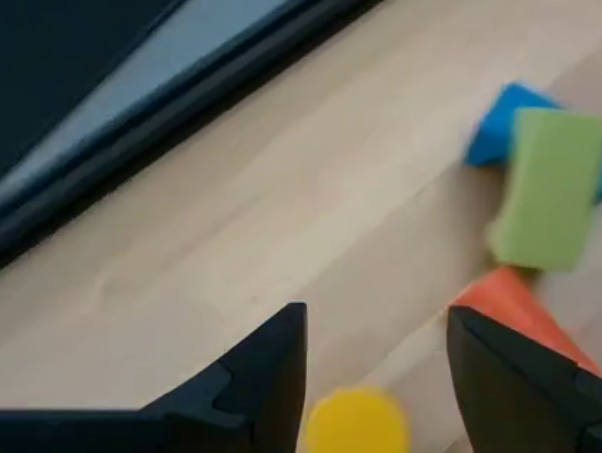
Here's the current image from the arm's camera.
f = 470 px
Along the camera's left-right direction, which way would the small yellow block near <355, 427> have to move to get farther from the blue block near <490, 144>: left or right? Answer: Left.
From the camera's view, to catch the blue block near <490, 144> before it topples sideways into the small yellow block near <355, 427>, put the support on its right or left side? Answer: Left.
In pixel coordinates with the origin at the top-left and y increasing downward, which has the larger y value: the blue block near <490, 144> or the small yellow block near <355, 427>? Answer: The small yellow block.
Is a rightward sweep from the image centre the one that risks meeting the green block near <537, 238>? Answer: Yes.
